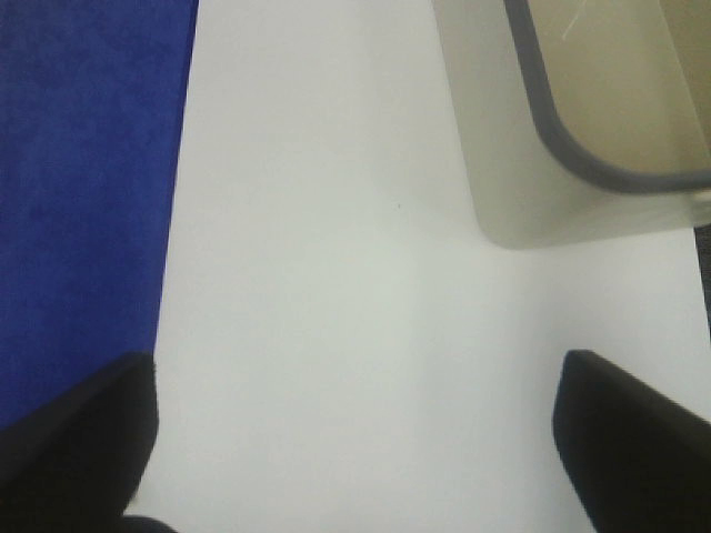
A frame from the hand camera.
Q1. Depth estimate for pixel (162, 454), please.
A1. around 43.7 centimeters

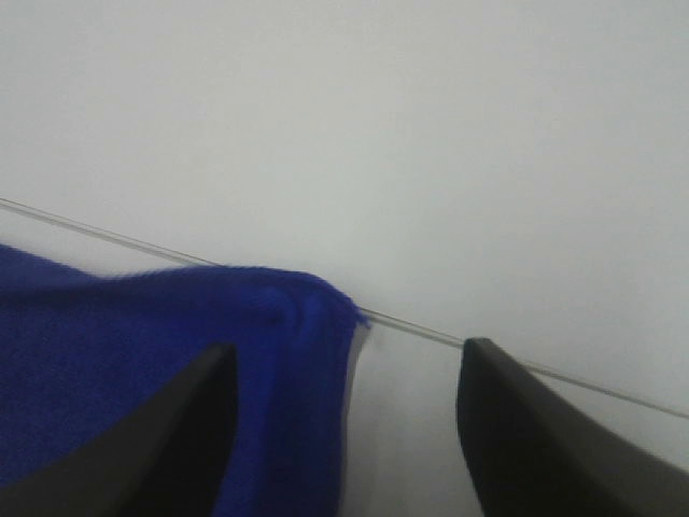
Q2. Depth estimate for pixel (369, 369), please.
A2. around 19.2 centimeters

